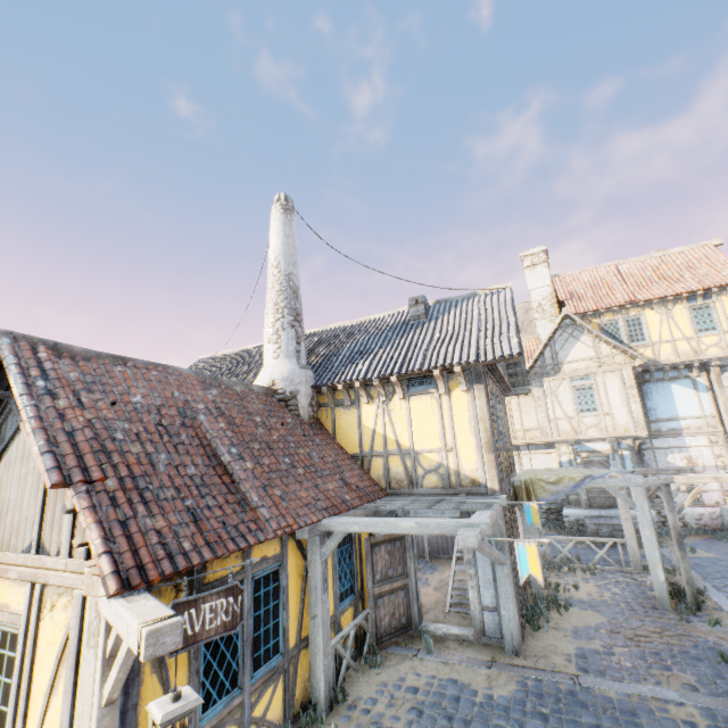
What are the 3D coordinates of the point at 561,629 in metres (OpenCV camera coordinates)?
(4.32, 5.81, 7.96)

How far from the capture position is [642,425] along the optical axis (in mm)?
15500

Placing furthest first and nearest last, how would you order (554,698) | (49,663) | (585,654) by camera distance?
1. (585,654)
2. (554,698)
3. (49,663)

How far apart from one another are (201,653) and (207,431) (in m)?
2.98

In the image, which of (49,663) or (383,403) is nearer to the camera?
(49,663)

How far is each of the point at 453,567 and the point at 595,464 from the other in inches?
388

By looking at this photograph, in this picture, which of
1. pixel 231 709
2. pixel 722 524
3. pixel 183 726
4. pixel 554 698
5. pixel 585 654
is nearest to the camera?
pixel 183 726

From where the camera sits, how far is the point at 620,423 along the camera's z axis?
15.9 metres

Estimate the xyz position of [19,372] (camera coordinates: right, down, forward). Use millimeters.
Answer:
(-4162, 103, 4402)

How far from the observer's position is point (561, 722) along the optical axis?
17.5 ft

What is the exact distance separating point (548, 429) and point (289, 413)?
13387mm

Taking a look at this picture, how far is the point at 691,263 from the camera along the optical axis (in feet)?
56.7

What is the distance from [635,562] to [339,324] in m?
12.2

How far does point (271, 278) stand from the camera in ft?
35.2

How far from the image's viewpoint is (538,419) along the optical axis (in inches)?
690

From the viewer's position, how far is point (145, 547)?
3734mm

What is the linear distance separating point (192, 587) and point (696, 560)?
596 inches

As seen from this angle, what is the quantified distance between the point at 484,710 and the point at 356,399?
254 inches

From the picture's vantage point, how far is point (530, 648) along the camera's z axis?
7297 millimetres

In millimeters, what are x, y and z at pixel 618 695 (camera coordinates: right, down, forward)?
(4065, 5302, 5820)

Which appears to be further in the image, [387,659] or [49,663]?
[387,659]

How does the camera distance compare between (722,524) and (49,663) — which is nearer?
(49,663)

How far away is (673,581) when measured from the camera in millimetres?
9648
